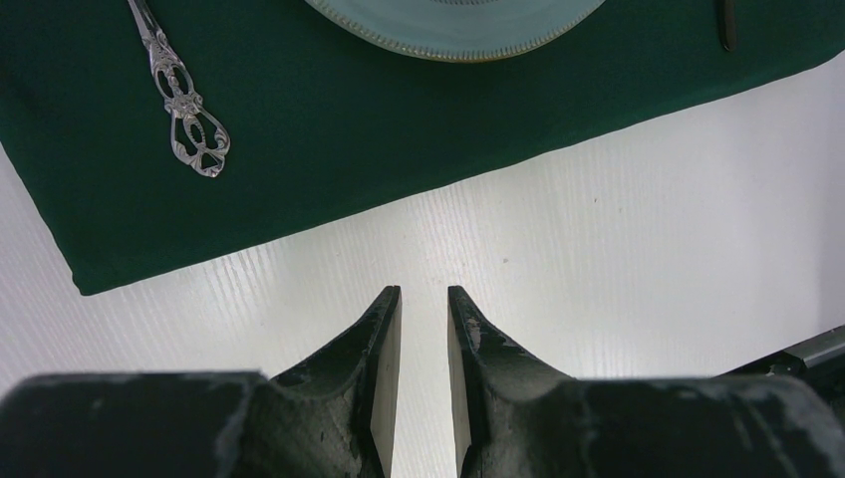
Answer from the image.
Straight-line range from the fingertips to the ornate silver utensil handle: 14.7 cm.
Moving straight along its axis, the tool tip reaches the level of the green cloth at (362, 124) after 10.5 cm.
The left/right gap between the gripper fingers and the green cloth measures 3.2 cm to the left.
